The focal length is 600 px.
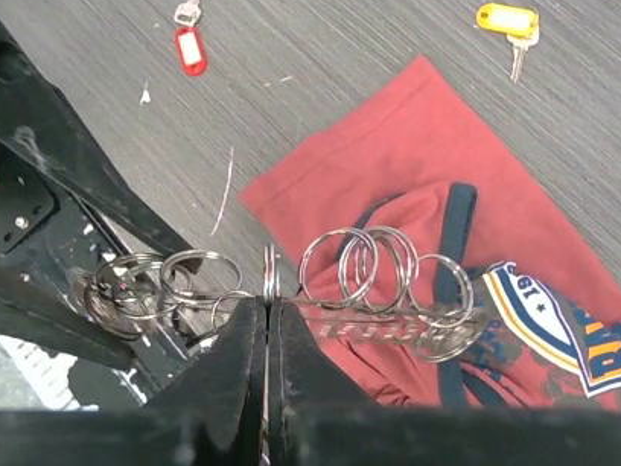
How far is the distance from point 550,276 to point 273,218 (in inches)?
8.38

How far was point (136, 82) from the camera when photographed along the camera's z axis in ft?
1.752

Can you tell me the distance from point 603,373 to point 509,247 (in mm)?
109

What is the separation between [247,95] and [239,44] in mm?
49

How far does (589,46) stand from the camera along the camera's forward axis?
1.609 feet

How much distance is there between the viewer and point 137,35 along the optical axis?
1.781ft

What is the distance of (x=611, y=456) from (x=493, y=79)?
498 millimetres

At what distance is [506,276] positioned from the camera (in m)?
0.414

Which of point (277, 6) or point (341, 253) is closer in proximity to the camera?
point (341, 253)

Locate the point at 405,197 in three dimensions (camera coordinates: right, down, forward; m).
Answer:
(0.069, -0.026, 0.443)

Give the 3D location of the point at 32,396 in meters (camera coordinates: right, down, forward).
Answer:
(-0.235, 0.138, 0.489)

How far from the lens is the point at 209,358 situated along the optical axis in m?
0.101

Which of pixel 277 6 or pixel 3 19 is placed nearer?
pixel 277 6

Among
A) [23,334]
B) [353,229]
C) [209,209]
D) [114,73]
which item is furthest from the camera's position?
[114,73]

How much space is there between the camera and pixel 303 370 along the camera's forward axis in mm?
96

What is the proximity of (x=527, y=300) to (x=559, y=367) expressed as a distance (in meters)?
0.047

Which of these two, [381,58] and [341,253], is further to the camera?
[381,58]

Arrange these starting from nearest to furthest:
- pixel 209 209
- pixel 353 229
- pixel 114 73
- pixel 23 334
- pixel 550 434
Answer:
pixel 550 434 < pixel 23 334 < pixel 353 229 < pixel 209 209 < pixel 114 73

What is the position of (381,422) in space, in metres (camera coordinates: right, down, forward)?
(0.004, 0.011, 0.035)

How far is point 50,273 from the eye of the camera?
1.664 feet

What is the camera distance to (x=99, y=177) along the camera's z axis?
149 mm

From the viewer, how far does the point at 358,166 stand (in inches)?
18.61

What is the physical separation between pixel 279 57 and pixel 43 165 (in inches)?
16.02
